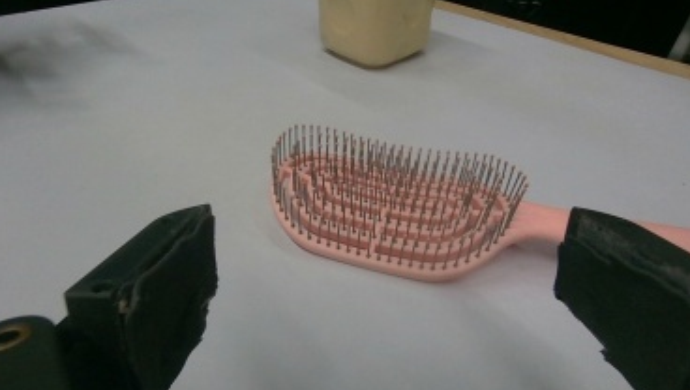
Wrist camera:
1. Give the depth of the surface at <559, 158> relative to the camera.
The surface at <559, 158> sits 0.255 m from the camera.
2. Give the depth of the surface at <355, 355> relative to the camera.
The surface at <355, 355> sits 0.155 m from the camera.
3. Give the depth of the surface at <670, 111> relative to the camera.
The surface at <670, 111> sits 0.303 m from the camera.
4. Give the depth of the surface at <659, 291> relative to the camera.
The surface at <659, 291> sits 0.065 m from the camera.
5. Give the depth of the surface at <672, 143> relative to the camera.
The surface at <672, 143> sits 0.269 m from the camera.
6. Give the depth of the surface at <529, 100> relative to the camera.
The surface at <529, 100> sits 0.315 m from the camera.
